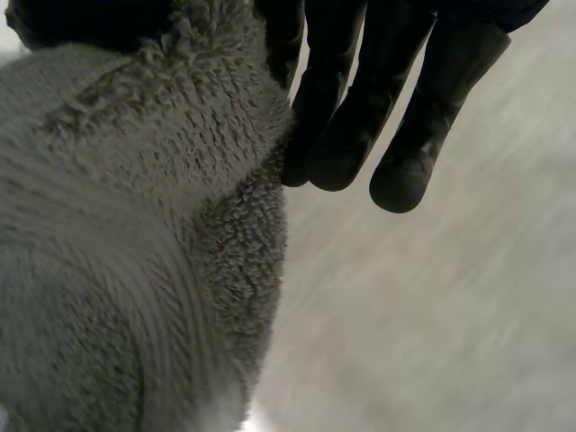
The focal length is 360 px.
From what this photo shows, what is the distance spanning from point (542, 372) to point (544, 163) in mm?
270

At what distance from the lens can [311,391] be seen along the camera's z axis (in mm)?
531

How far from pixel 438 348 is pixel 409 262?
0.403 ft

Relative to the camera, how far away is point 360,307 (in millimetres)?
523

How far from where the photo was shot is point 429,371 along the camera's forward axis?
484 mm

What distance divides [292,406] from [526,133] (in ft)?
1.70

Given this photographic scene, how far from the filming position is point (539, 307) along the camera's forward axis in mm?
453

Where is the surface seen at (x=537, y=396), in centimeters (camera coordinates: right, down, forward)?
(31.8, 23.1, 44.2)

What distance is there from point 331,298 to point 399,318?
100mm

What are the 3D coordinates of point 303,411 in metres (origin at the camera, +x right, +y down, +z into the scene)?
(0.028, 0.300, 0.531)

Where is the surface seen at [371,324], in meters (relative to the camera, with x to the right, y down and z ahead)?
(0.126, 0.162, 0.515)

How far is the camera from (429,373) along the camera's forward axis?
1.587 feet

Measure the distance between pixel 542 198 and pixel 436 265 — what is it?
162 millimetres

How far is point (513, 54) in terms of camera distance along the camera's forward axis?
0.50 metres

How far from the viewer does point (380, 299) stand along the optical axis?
0.52m

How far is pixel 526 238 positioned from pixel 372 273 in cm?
20.9

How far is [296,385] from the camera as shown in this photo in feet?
1.77

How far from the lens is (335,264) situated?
21.36 inches
